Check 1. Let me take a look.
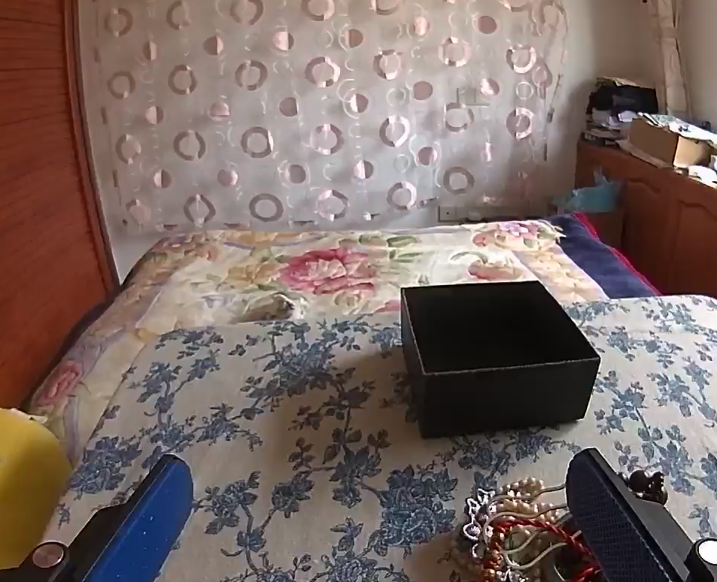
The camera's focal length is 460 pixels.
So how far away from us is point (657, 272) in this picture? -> 163 cm.
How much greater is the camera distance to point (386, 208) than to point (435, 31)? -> 36 cm.
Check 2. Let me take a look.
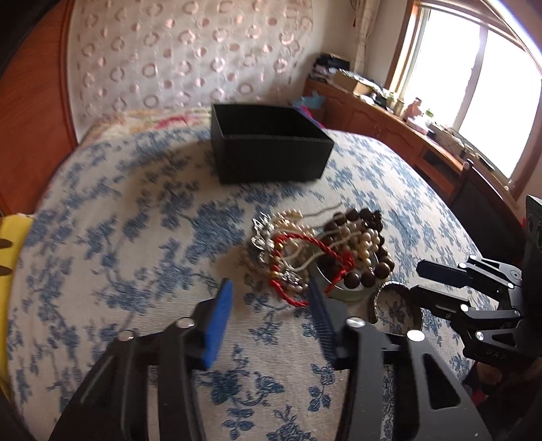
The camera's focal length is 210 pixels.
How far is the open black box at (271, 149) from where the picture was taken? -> 20 cm.
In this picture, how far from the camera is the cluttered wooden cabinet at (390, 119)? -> 116 cm.
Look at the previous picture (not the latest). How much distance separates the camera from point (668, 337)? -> 40 cm.
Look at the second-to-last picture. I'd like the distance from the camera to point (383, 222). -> 229 cm.
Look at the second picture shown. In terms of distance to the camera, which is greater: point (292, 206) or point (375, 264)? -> Point (292, 206).
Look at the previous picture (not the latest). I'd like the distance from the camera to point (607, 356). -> 38 cm.
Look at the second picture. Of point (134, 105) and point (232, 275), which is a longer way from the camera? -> Point (134, 105).
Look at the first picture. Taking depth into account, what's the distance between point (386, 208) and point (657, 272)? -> 130 cm.
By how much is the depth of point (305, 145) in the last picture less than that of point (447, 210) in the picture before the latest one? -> 207 cm.
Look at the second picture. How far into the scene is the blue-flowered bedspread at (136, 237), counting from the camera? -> 15 cm.
